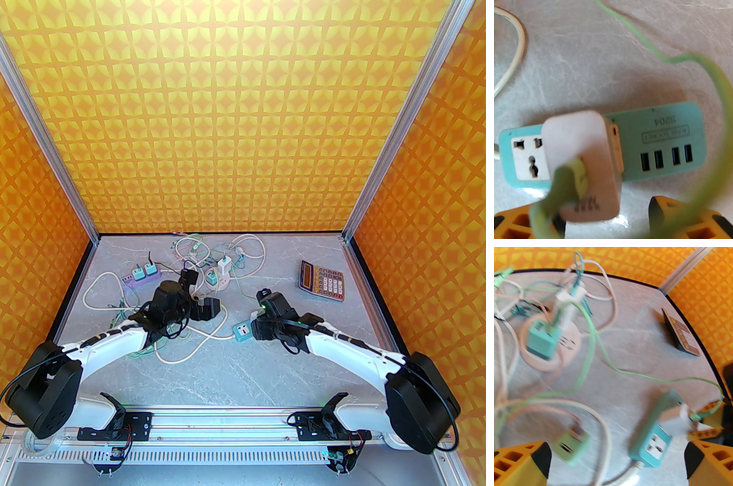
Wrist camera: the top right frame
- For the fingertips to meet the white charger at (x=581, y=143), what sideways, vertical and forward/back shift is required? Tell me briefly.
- Roughly 1.1cm to the left, 3.8cm up and 0.1cm forward.
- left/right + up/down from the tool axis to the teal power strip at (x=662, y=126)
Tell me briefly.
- Approximately 3.7cm to the right and 1.9cm up.
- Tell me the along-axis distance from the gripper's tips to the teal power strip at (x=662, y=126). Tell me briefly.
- That'd be 4.2cm.
